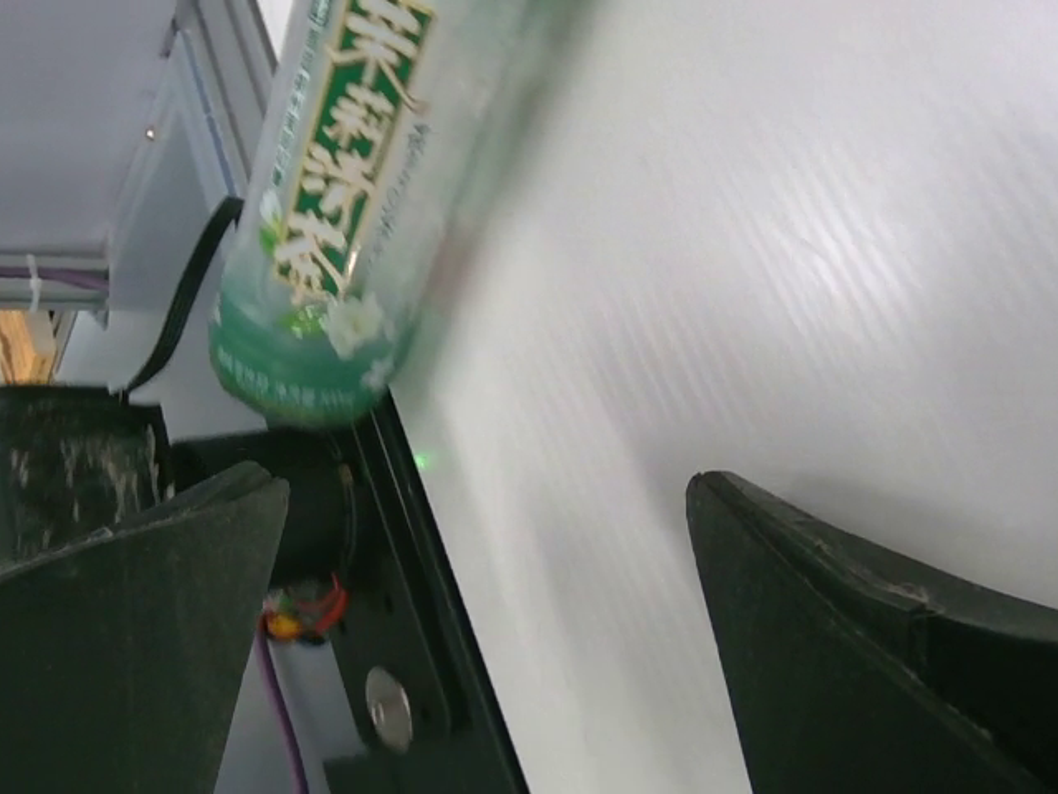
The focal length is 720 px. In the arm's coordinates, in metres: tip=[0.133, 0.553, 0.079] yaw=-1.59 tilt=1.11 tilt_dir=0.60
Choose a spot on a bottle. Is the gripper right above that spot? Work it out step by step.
Bottle: pixel (386, 81)
Where the gripper would land: (651, 456)
Gap right in the picture ≈ -0.043 m
Gap up in the picture ≈ 0.094 m
Picture right, in the arm's axes = (cos(yaw), sin(yaw)) = (cos(-1.59), sin(-1.59)) = (-0.019, -1.000)
Picture up, in the arm's axes = (-sin(yaw), cos(yaw)) = (1.000, -0.019)
Move = gap right * picture right + gap up * picture up = -0.043 * (-0.019, -1.000) + 0.094 * (1.000, -0.019) = (0.095, 0.041) m
Goal = tip + move = (0.133, 0.553) + (0.095, 0.041) = (0.228, 0.594) m
Distance to move = sqrt(0.095^2 + 0.041^2) = 0.103 m
Lined up (within 0.02 m)? 0.103 >= 0.02, so no
